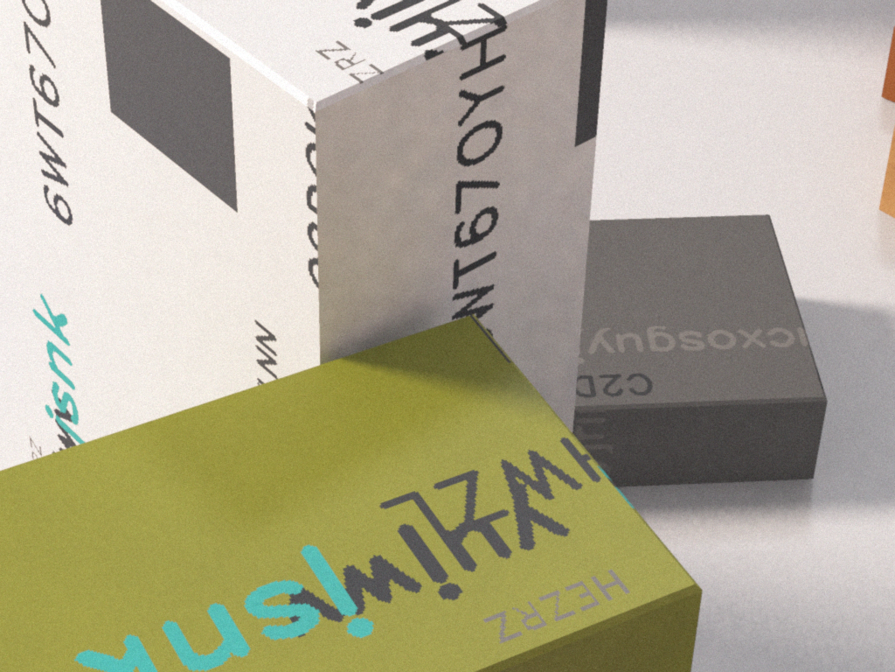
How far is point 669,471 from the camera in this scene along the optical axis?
0.544 m

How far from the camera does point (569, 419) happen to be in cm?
37.9

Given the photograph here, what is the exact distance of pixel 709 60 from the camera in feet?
2.267

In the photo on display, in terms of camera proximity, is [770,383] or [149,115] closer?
[149,115]

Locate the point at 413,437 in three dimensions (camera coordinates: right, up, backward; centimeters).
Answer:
(-0.5, -1.4, -31.1)

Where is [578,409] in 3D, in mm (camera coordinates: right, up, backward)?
(31, -18, -528)

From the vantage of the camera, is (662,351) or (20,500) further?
(662,351)

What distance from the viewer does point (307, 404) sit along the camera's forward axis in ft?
1.034

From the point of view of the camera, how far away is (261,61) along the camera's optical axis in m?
0.303

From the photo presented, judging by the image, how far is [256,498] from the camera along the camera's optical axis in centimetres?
30.1

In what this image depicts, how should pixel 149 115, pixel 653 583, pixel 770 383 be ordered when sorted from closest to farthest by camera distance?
pixel 653 583, pixel 149 115, pixel 770 383

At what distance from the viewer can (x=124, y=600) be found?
28.6cm

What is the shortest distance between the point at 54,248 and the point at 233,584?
11.3 cm

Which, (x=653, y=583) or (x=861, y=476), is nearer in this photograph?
(x=653, y=583)

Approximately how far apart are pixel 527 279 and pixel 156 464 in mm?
73

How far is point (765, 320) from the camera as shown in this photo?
55.4 cm

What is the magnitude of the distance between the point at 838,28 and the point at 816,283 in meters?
0.130

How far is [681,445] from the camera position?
53.9 centimetres

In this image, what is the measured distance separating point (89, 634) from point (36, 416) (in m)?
0.148

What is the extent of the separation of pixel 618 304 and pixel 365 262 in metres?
0.244

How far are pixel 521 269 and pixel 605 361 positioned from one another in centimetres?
19.7

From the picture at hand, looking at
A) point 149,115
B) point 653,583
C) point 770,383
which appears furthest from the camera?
point 770,383

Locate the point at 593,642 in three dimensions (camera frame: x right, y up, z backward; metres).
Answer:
(0.019, -0.039, -0.286)
